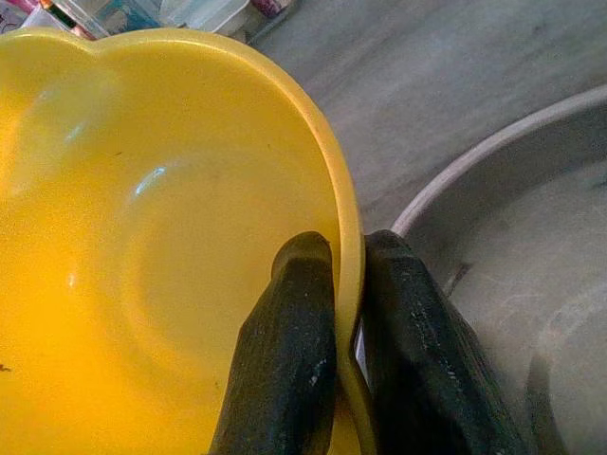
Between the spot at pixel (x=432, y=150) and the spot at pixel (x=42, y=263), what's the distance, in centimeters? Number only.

16.3

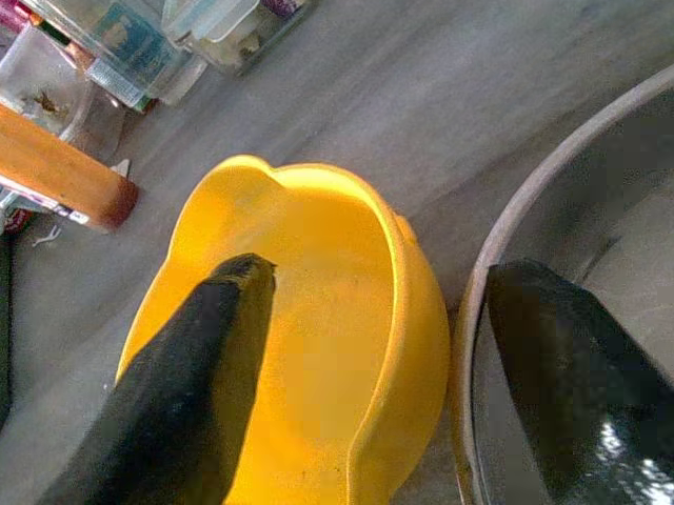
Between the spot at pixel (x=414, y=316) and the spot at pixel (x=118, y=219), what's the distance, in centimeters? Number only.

32.8

